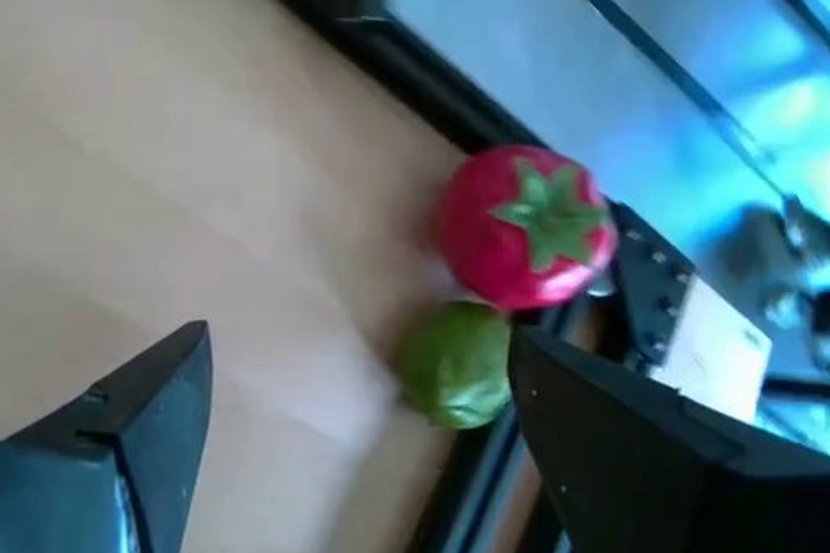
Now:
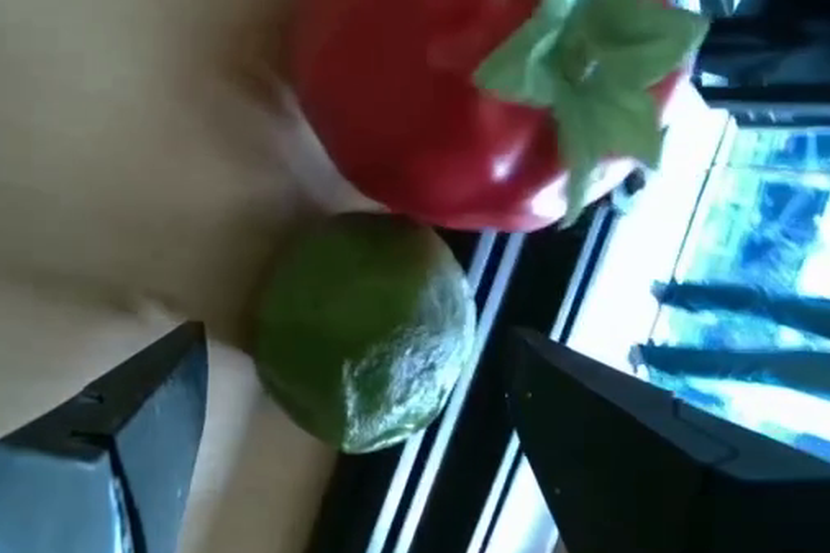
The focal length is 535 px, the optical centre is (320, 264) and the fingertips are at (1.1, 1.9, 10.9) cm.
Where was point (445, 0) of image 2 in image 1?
[486, 195]
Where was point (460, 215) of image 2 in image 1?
[507, 296]
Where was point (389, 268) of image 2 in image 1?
[468, 318]
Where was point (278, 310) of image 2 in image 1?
[413, 346]
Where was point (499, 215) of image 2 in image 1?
[527, 296]
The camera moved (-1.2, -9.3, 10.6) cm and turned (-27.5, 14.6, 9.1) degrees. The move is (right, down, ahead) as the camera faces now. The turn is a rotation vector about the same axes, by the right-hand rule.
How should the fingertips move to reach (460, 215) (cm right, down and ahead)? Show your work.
Same point in image 1: (507, 296)
Lens distortion: small
With the camera's turn undone = (507, 296) rotated by (27.5, -14.6, -9.1) degrees = (354, 9)
Shift in y = 9 - 215 = -206 px
Pixels from centre = 9 - 264 = -255 px
Depth = (focal length * move down - pixels from centre * move ahead) / shift = (535 * (-9.3) - (-255) * 10.6) / (-206) = (-4975.5 - (-2703)) / (-206) = -2272.5 / (-206) = 11.0 cm
Right of the camera = (x - centre x) * depth / focal length = (460 - 320) * 11.0 / 535 = 2.9 cm
Down from the camera = (y - centre y) * depth / focal length = (215 - 264) * 11.0 / 535 = -1.0 cm
From the fingertips = (right, down, depth) - fingertips = (2.9, -1.0, 11.0) - (1.1, 1.9, 10.9) = (1.8, -2.9, 0.1) cm
If I closed now, would that point be between the fingertips? no
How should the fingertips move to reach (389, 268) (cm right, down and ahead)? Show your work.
Same point in image 1: (468, 318)
Lens distortion: small
With the camera's turn undone = (468, 318) rotated by (27.5, -14.6, -9.1) degrees = (317, 39)
Shift in y = 39 - 268 = -229 px
Pixels from centre = 39 - 264 = -225 px
Depth = (focal length * move down - pixels from centre * move ahead) / shift = (535 * (-9.3) - (-225) * 10.6) / (-229) = (-4975.5 - (-2385)) / (-229) = -2590.5 / (-229) = 11.3 cm
Right of the camera = (x - centre x) * depth / focal length = (389 - 320) * 11.3 / 535 = 1.5 cm
Down from the camera = (y - centre y) * depth / focal length = (268 - 264) * 11.3 / 535 = 0.1 cm
From the fingertips = (right, down, depth) - fingertips = (1.5, 0.1, 11.3) - (1.1, 1.9, 10.9) = (0.4, -1.8, 0.4) cm
If I closed now, would that point be between the fingertips? maybe
